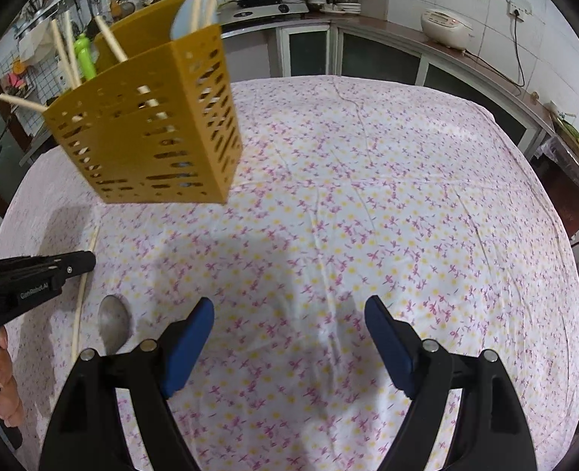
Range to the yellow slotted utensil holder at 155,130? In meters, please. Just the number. 0.122
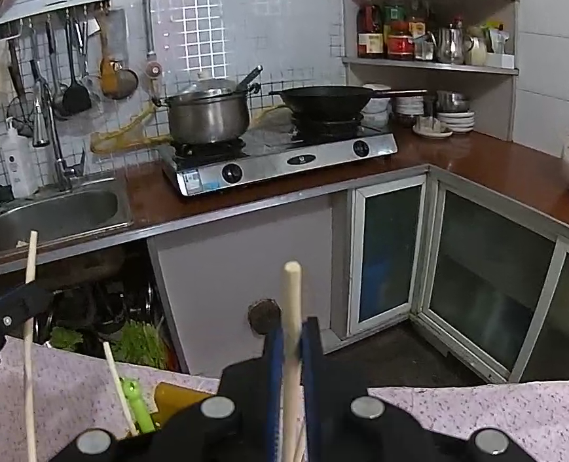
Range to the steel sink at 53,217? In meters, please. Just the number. 1.049
